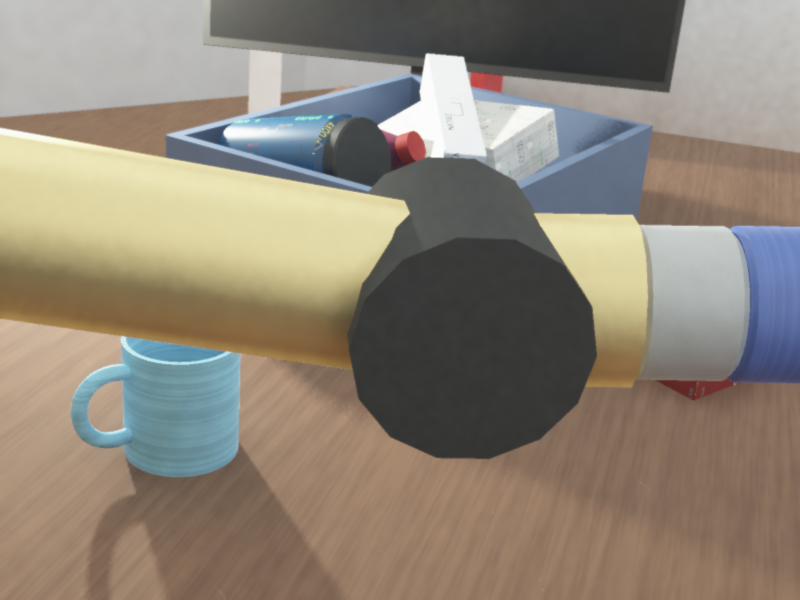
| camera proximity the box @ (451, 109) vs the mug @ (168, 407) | The mug |
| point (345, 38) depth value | 1.37 m |
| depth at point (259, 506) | 0.67 m |
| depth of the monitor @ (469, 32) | 1.35 m |
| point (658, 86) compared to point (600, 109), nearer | Point (658, 86) |
